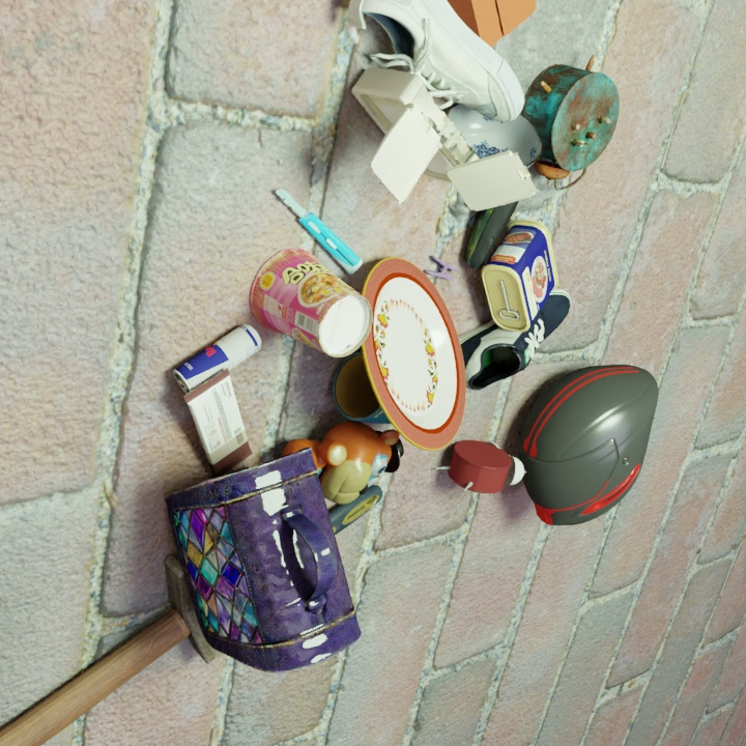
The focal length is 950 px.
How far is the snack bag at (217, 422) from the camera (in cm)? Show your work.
Edges: (204, 381), (236, 466)
Real span across the view ≈ 9.9 cm
Span in the image = √((236 − 204)² + (466 − 381)²) = 91 px
Depth = focal length × real span ÷ span in the image = 950 × 9.9 ÷ 91 = 103.4 cm
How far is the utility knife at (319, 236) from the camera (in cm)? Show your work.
Edges: (277, 189), (358, 270)
Real span across the view ≈ 12.4 cm
Span in the image = √((358 − 277)² + (270 − 189)²) = 115 px
Depth = focal length × real span ÷ span in the image = 950 × 12.4 ÷ 115 = 102.4 cm
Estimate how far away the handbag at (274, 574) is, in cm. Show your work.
Edges: (235, 471), (294, 669)
Real span across the view ≈ 21.7 cm
Span in the image = √((294 − 235)² + (669 − 471)²) = 207 px
Depth = focal length × real span ÷ span in the image = 950 × 21.7 ÷ 207 = 99.6 cm
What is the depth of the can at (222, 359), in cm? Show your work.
Edges: (178, 384), (257, 332)
Real span across the view ≈ 10.0 cm
Span in the image = √((257 − 178)² + (384 − 332)²) = 95 px
Depth = focal length × real span ÷ span in the image = 950 × 10.0 ÷ 95 = 100.0 cm
